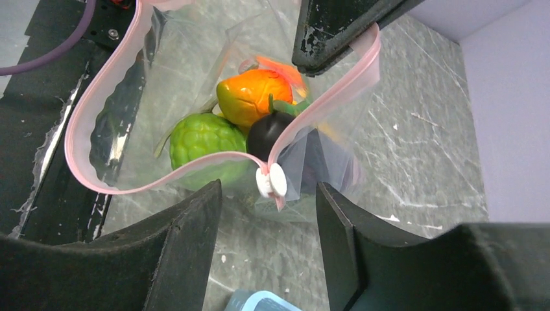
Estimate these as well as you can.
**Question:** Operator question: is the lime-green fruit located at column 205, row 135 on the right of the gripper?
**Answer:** no

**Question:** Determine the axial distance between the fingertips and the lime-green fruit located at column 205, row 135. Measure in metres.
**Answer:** 0.079 m

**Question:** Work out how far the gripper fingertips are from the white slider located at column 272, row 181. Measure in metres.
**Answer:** 0.026 m

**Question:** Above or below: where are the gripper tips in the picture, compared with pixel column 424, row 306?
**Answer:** above

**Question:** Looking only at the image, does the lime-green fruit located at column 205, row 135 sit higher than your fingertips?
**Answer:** yes

